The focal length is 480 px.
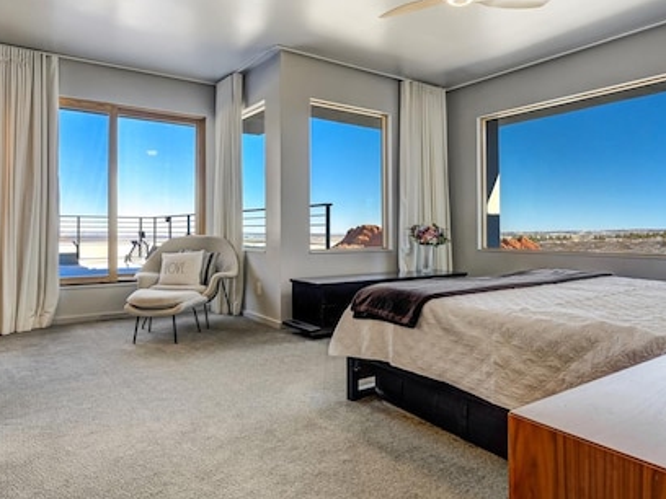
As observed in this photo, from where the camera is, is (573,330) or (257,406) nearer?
(573,330)

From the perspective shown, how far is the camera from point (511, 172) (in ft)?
17.6

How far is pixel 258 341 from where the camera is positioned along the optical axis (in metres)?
4.11

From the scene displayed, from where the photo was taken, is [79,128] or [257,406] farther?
[79,128]

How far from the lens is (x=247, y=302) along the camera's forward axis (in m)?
5.30

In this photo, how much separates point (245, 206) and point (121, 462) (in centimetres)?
366

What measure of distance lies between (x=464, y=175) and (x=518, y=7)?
2870mm

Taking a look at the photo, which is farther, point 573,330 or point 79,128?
point 79,128

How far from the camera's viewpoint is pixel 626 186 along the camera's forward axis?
14.5 feet

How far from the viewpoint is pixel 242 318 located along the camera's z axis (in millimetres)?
5117

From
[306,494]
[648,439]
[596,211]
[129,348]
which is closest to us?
[648,439]

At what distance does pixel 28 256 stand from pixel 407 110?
4.17 meters

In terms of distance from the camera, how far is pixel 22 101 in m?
4.52

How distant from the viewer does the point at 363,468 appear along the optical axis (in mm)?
1970

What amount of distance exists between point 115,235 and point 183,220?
2.70ft

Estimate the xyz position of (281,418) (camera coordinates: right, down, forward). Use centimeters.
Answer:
(-26, 86, 250)

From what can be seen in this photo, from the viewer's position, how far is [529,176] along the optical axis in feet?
17.1

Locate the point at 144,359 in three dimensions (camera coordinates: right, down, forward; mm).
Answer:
(-1389, 807, 3597)

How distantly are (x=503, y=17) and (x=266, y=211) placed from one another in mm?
2780

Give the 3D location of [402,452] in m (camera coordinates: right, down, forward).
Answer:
(0.30, 0.88, 2.10)

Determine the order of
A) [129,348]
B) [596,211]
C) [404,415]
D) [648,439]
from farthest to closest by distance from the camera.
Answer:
1. [596,211]
2. [129,348]
3. [404,415]
4. [648,439]

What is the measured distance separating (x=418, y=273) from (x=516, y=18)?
2767mm

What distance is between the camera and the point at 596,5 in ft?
11.7
